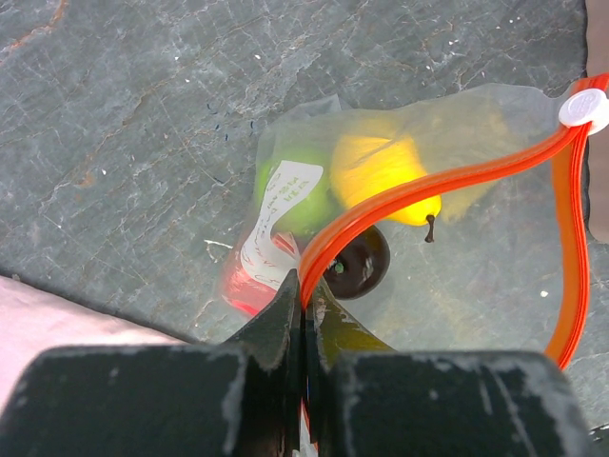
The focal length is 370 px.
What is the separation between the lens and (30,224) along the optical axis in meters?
0.372

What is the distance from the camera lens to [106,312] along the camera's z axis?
1.233ft

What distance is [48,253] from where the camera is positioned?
374 millimetres

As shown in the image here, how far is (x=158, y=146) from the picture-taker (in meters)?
0.365

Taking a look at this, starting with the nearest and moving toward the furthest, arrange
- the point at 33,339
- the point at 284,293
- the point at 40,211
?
the point at 284,293 < the point at 33,339 < the point at 40,211

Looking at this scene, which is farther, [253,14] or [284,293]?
[253,14]

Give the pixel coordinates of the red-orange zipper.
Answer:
(446,176)

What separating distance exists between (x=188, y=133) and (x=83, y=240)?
0.152 m

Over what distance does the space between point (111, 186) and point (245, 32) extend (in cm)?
20.0

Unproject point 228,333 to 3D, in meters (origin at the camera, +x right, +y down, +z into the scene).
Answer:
(-0.082, 0.107, 0.375)

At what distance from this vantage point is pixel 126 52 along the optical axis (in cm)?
36.0

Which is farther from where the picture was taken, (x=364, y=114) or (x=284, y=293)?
(x=364, y=114)

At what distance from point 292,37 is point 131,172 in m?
0.206

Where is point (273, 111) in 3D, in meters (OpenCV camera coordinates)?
(-0.036, -0.113, 0.360)

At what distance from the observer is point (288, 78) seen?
35.8 cm

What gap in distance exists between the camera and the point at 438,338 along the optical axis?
1.215 feet

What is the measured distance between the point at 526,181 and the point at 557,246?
0.071m

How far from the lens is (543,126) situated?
354mm
